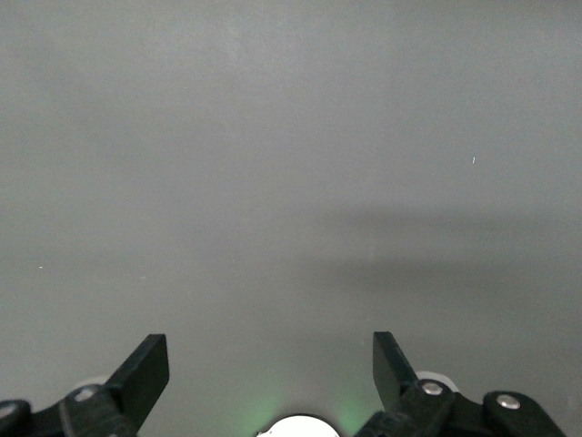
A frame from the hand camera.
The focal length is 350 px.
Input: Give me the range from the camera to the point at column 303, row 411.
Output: ~0.652 meters.
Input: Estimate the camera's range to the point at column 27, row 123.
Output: ~0.536 meters.
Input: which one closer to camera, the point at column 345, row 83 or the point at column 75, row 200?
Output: The point at column 345, row 83.
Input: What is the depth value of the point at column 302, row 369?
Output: ~0.623 meters.
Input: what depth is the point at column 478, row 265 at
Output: ~0.540 meters.
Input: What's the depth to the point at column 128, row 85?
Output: ~0.507 meters.
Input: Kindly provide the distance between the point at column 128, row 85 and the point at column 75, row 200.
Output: ~0.209 meters.
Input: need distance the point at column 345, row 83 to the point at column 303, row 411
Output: ~0.571 meters.
